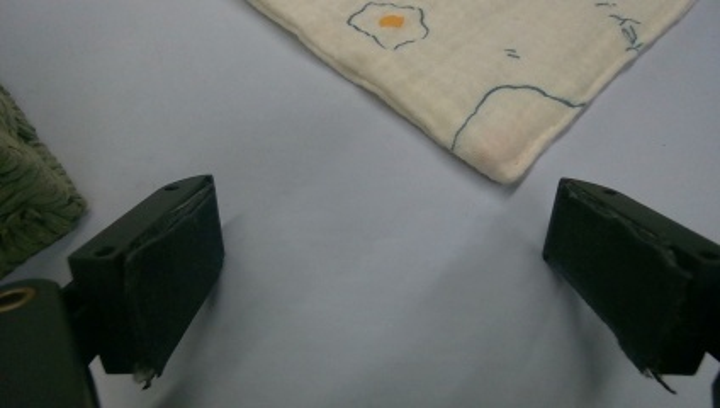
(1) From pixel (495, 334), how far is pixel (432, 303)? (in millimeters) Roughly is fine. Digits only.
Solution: 17
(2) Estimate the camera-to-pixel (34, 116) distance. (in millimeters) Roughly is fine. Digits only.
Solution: 118
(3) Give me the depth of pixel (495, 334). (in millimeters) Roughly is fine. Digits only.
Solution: 91
